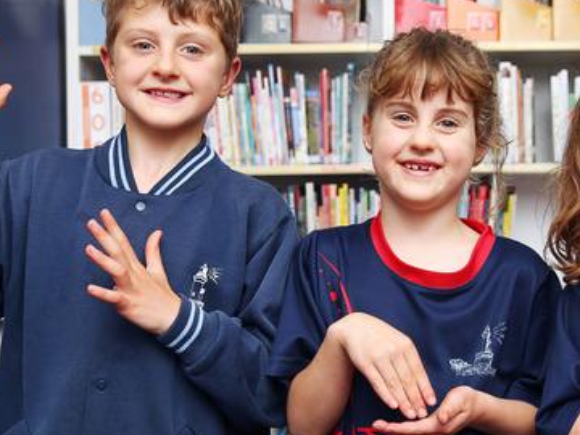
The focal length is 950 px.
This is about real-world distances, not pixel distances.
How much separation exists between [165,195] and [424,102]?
1.15ft

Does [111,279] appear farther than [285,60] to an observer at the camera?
No

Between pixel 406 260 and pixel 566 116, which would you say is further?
pixel 566 116

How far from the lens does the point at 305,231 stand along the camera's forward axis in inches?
107

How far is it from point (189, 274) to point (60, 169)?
0.22 m

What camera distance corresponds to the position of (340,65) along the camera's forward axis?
2874mm

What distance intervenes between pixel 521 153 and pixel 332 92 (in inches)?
22.3

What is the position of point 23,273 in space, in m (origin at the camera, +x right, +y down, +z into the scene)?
(-0.33, 0.07, 1.20)

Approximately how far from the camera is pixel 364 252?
1.21 metres

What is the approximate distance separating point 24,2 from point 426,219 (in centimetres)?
218

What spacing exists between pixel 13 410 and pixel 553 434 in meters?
0.65

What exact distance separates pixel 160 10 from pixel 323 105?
1505mm

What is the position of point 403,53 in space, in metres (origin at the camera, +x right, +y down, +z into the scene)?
(0.15, -0.21, 1.24)

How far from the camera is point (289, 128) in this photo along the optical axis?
107 inches

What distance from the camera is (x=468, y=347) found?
1.14m

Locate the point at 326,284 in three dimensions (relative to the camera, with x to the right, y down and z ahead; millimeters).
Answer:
(46, 85, 1204)

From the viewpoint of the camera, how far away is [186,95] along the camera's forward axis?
4.00ft

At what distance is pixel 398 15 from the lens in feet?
8.62

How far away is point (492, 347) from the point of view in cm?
114

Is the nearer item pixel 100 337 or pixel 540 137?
pixel 100 337

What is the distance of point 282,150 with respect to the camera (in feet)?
8.91
